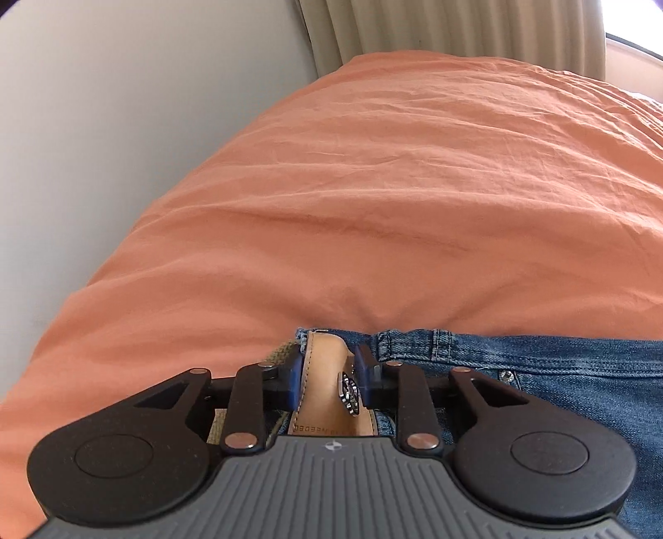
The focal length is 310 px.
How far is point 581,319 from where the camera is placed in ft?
0.421

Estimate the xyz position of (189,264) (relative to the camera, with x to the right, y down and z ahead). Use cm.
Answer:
(-10.4, -0.8, 20.8)

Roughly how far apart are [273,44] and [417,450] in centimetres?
146.2

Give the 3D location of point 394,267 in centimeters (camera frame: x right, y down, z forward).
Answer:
(3.5, -0.5, 17.3)

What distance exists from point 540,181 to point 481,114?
167 millimetres

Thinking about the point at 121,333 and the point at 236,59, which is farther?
the point at 236,59

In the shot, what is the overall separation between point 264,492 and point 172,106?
99.0cm

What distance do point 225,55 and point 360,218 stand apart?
1061 mm

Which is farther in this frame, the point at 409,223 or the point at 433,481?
the point at 409,223

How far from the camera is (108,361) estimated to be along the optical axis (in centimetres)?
16.3

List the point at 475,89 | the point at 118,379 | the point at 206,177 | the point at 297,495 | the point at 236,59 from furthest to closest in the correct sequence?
the point at 236,59, the point at 475,89, the point at 206,177, the point at 118,379, the point at 297,495

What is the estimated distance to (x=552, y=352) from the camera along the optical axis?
119 millimetres

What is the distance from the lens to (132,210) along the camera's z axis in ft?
2.312

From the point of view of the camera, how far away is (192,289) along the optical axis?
0.625ft

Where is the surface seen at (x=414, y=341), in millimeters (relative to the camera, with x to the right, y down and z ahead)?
(37, 29, 133)

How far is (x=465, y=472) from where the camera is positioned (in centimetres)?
4.7

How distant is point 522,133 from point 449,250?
0.697ft

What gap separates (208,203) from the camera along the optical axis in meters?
0.263

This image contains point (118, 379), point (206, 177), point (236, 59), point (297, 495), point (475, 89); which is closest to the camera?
point (297, 495)

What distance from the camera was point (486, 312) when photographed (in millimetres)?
144

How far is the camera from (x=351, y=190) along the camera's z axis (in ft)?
0.725

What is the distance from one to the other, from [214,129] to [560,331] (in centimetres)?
107.2

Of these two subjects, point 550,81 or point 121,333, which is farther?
point 550,81
